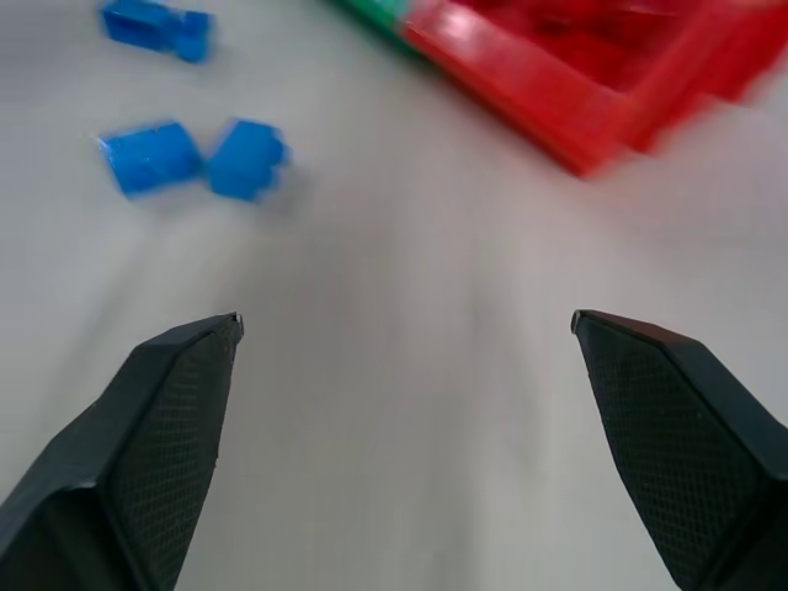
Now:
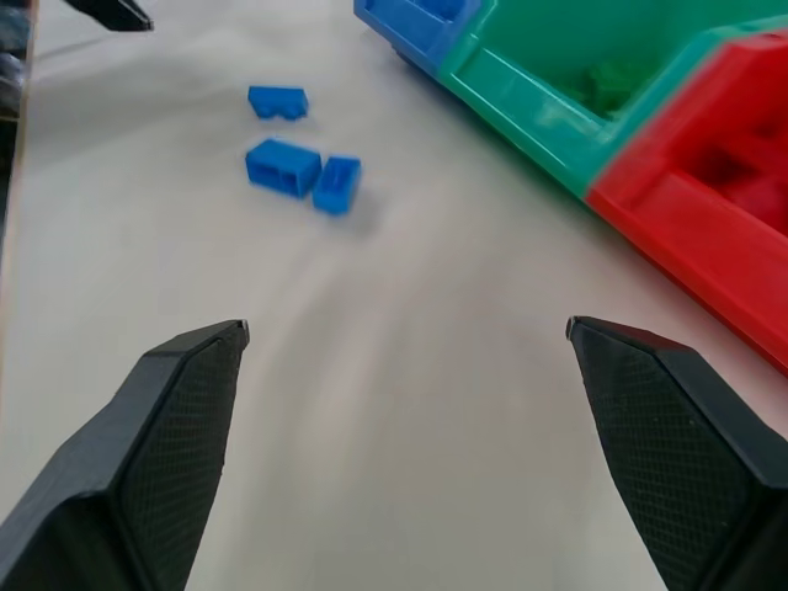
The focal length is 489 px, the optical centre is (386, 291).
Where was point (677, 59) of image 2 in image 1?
out of view
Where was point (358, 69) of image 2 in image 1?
out of view
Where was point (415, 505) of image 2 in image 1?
[281, 257]
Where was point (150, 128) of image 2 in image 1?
out of view
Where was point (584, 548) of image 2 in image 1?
[401, 264]
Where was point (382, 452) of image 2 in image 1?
[253, 230]
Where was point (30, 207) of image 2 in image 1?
out of view
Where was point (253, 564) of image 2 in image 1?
[158, 301]
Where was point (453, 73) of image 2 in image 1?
out of view
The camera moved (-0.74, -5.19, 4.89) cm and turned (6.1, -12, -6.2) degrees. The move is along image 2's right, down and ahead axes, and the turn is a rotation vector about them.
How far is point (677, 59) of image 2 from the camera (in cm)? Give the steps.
In image 1: out of view, so can't triangulate
Estimated depth ≈ 16.6 cm
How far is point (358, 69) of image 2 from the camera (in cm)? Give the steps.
In image 1: out of view, so can't triangulate
Estimated depth ≈ 31.8 cm
